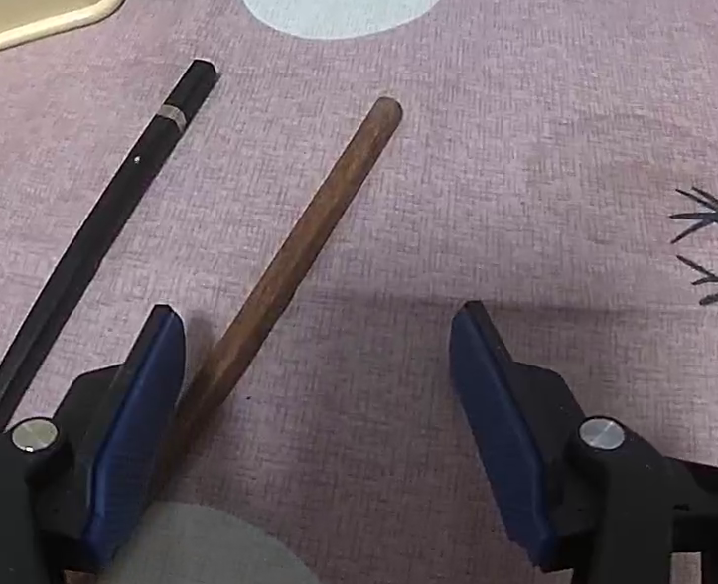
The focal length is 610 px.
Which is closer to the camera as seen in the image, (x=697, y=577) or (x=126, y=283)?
(x=697, y=577)

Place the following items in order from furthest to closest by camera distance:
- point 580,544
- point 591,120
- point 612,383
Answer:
1. point 591,120
2. point 612,383
3. point 580,544

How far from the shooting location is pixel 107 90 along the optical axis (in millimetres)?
167

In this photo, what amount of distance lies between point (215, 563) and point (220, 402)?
3.5 cm

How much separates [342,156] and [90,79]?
3.42 inches

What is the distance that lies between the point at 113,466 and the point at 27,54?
0.163 m

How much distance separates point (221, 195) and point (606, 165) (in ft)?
0.331

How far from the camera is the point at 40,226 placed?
0.146m

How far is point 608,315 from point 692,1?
13.3cm

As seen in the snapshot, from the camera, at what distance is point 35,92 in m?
0.167

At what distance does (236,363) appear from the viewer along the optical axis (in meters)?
0.130

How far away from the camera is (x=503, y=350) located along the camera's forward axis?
0.104 metres

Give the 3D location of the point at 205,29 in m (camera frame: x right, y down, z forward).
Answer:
(-0.049, -0.082, 0.176)

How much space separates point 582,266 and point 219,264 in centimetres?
8.5

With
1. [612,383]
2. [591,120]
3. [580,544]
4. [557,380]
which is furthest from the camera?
[591,120]

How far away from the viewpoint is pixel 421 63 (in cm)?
16.7

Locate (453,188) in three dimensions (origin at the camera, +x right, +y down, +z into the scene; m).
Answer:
(0.023, -0.025, 0.149)

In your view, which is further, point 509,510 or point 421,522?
point 421,522

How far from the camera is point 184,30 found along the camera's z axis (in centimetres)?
17.6

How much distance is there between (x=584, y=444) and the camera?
81 mm

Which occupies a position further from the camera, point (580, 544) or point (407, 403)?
point (407, 403)

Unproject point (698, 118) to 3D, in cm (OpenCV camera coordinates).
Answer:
(10.2, -4.6, 15.7)

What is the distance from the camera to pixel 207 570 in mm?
112
